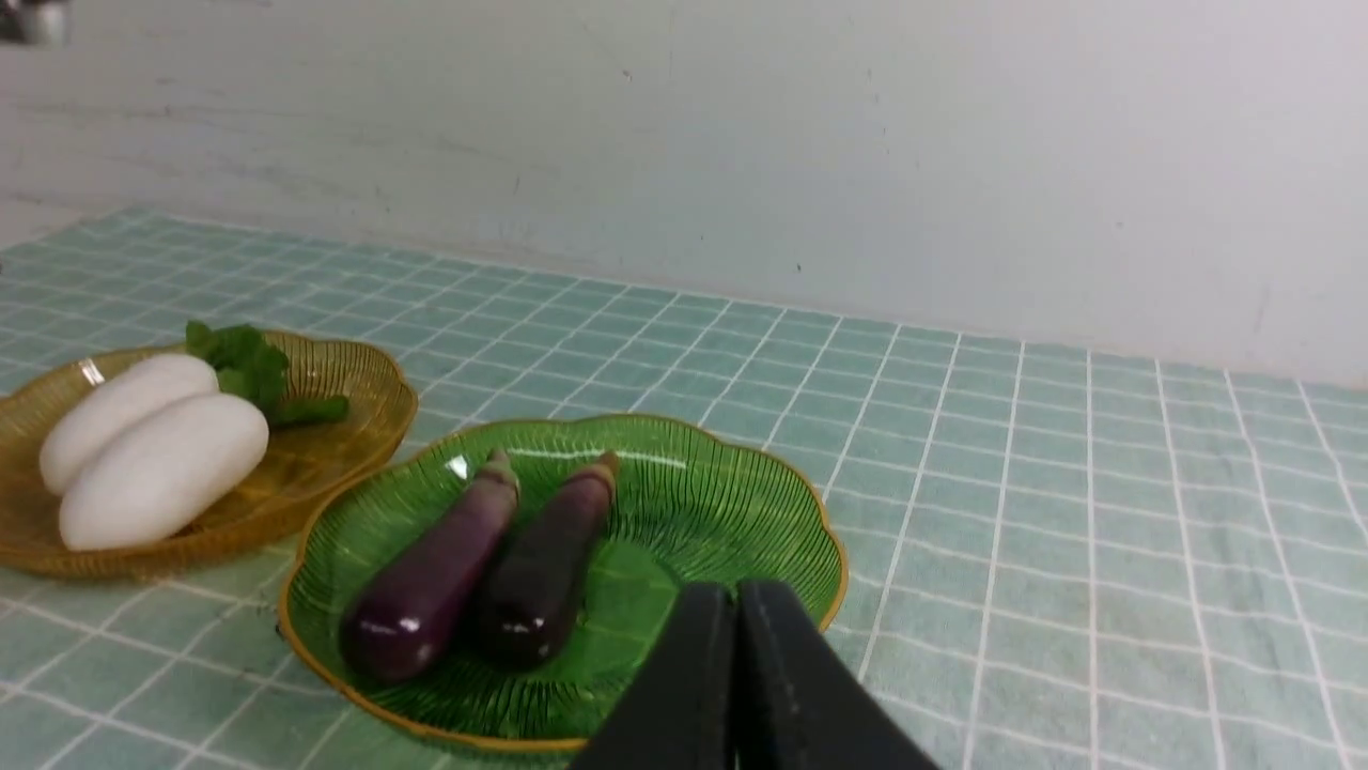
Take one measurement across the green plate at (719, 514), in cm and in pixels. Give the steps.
Physical span ≈ 24.4 cm
Edges: (329, 680), (783, 461)
Apparent span = √((783 - 329)² + (680 - 461)²) = 504 px
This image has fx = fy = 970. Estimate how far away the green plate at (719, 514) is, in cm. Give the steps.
Distance = focal length · physical span / apparent span = 970 · 24.4 / 504 = 47.0 cm
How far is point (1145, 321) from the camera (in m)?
0.73
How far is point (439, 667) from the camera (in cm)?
42.2
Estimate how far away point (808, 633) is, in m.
0.10
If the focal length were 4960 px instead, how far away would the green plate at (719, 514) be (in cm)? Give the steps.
Distance = focal length · physical span / apparent span = 4960 · 24.4 / 504 = 240.1 cm
